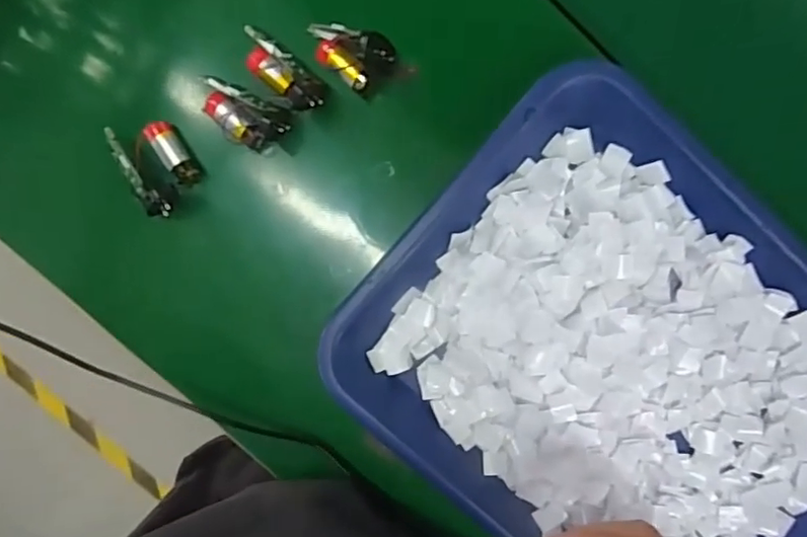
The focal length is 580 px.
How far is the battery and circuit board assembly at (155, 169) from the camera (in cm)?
35.2
